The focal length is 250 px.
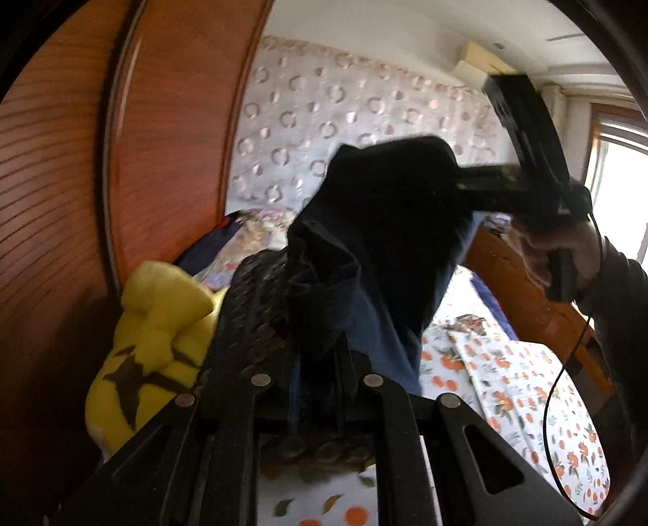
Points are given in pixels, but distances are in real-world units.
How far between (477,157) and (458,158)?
0.205 metres

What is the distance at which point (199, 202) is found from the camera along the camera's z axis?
0.873 meters

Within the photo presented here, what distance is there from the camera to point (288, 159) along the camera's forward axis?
1834mm

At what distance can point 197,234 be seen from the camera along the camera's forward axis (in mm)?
928

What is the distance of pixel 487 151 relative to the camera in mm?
1617

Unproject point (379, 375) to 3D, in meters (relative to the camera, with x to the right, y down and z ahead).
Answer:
(0.021, 0.035, 0.079)

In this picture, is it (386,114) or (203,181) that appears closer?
(203,181)

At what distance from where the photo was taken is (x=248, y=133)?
1.746 m

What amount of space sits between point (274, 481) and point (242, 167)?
2112mm

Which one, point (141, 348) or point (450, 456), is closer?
point (450, 456)

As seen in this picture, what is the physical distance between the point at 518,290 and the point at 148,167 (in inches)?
83.64

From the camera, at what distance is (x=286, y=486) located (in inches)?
5.75

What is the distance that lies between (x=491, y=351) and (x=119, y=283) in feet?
2.763

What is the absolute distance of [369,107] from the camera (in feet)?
5.213

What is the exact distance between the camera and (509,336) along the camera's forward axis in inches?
33.41

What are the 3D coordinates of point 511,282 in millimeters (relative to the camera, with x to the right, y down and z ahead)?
(1452, 68, 1468)

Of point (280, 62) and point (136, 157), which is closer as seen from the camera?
point (136, 157)

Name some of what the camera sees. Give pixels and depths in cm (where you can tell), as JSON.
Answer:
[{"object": "yellow plush toy", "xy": [158, 336], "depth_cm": 30.2}, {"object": "patterned curtain", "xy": [324, 113], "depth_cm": 163.9}, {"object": "slatted wooden wardrobe", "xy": [60, 182]}, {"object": "orange-fruit print sheet", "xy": [518, 388], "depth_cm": 28.0}, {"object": "black cable", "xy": [545, 412]}, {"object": "dark navy garment", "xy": [388, 226], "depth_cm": 17.1}]
